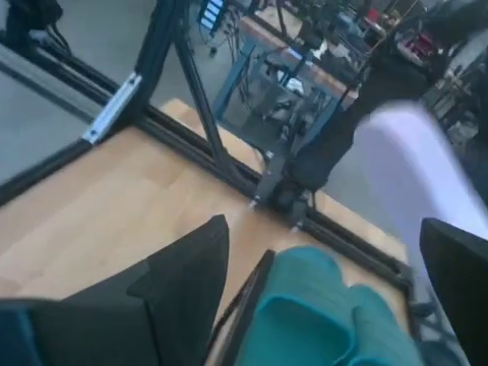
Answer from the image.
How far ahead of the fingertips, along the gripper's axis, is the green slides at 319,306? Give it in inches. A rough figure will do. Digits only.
6
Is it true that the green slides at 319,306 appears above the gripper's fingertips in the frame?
no
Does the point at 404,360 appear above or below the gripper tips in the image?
below
